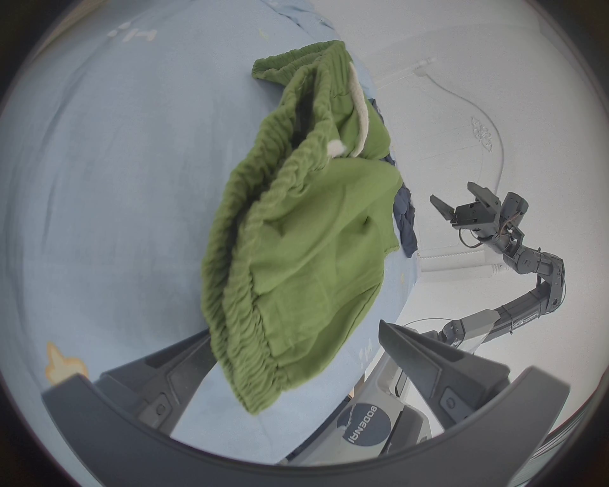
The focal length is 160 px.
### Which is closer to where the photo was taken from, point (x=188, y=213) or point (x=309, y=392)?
Point (x=188, y=213).

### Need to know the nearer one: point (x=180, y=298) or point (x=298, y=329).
Point (x=180, y=298).

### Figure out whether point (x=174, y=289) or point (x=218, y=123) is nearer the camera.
Point (x=174, y=289).

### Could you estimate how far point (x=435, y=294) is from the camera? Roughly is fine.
Around 62 cm.

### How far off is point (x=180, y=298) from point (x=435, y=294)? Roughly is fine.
Around 89 cm.

